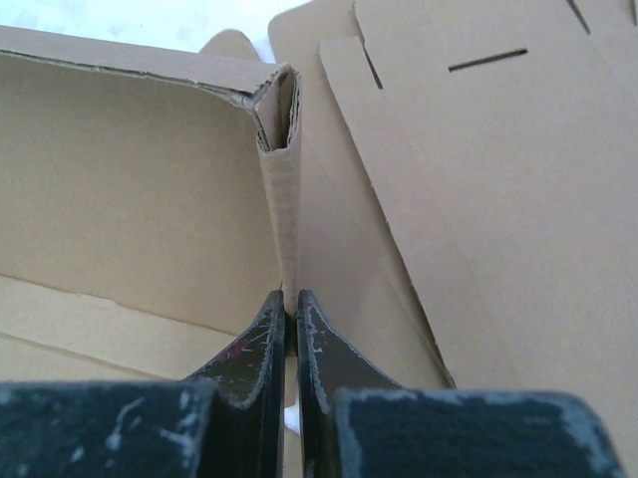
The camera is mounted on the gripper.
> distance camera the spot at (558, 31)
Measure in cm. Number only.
26.5
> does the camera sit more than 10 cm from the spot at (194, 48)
Yes.
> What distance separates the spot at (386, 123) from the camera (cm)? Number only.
23.9
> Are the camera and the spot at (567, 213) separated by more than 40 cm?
No.
